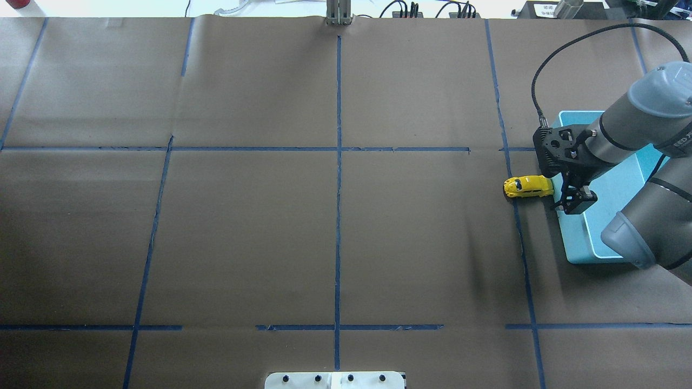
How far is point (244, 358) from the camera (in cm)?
73.7
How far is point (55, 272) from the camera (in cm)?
79.1
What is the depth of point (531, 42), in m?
1.018
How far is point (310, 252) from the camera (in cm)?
81.0
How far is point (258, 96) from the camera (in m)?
0.947
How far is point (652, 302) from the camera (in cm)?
78.8
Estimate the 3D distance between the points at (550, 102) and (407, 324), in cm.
65.4
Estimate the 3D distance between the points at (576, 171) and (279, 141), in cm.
61.5
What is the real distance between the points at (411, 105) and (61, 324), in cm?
89.4
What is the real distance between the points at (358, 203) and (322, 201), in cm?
8.1
